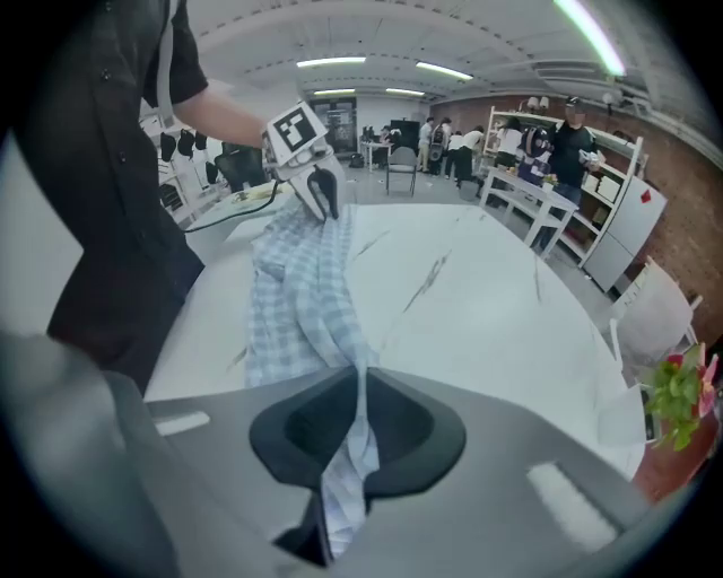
1. Verify: the spot at (240, 167) has smaller depth from the camera than the shirt at (299, 305).
nope
2. Distance of the spot at (523, 253) from the lens? [millimeters]
284
3. Checking: how far is the spot at (366, 160) from my camera right now? [millimeters]
4656
